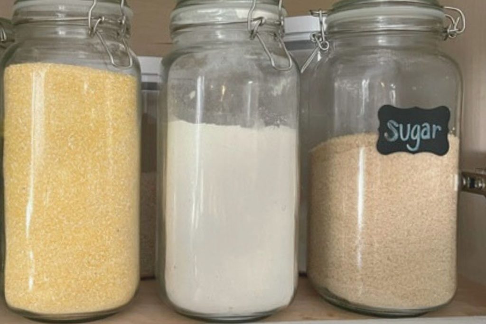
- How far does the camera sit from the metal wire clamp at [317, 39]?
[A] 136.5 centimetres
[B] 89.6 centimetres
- [B] 89.6 centimetres
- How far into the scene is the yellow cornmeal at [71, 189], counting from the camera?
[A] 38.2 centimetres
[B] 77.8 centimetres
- [B] 77.8 centimetres
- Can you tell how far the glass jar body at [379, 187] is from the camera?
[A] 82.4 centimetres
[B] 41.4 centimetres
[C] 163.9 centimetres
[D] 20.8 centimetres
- [A] 82.4 centimetres
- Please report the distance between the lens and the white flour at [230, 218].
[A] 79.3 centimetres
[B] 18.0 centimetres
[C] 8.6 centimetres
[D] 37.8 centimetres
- [A] 79.3 centimetres
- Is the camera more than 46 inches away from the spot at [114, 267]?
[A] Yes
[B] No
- [B] No
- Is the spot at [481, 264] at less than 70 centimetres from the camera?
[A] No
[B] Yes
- [A] No
